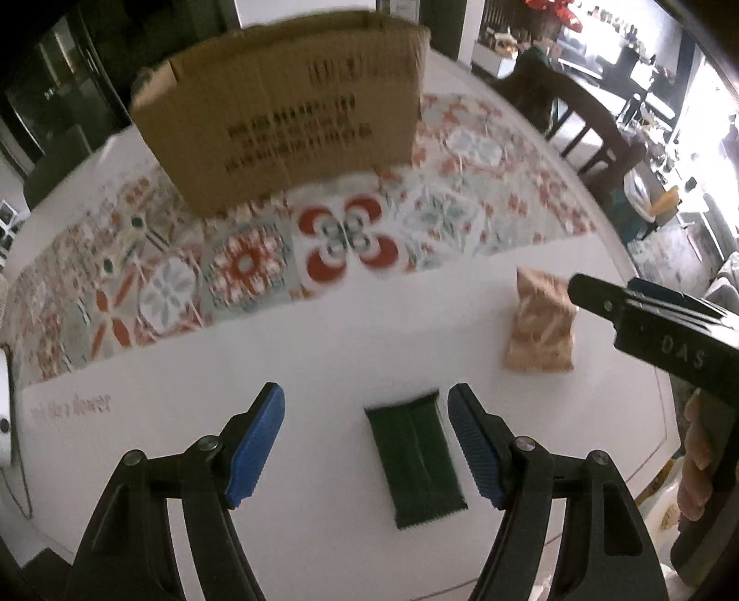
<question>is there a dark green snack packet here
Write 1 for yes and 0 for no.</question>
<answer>1</answer>
